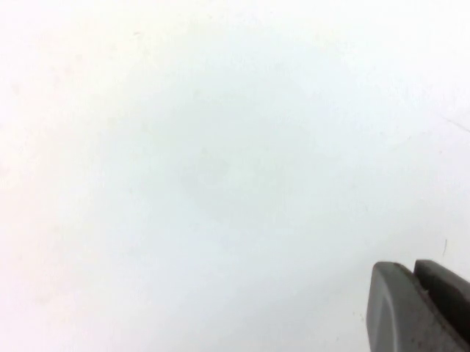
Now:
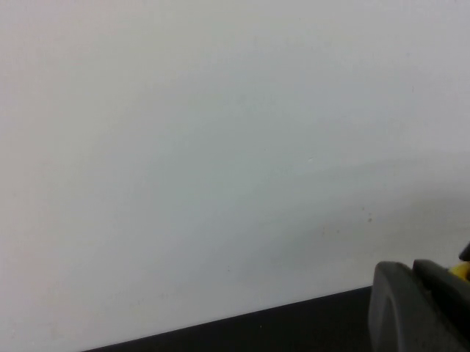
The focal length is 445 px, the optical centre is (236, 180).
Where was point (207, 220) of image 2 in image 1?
out of view
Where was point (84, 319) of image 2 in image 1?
out of view
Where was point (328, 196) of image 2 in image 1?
[314, 308]
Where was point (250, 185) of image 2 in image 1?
[242, 324]
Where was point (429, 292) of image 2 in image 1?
on the gripper
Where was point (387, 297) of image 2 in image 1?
on the gripper
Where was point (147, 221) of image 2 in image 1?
out of view
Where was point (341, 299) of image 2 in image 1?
out of view
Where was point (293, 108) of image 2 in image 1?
[262, 251]
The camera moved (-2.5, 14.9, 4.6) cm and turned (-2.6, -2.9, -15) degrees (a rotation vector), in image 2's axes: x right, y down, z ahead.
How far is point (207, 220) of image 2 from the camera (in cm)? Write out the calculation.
Same point in image 1: out of view, so can't triangulate
Depth ≈ 53.5 cm
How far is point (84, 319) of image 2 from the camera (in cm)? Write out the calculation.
Same point in image 1: out of view, so can't triangulate
Depth ≈ 56.4 cm
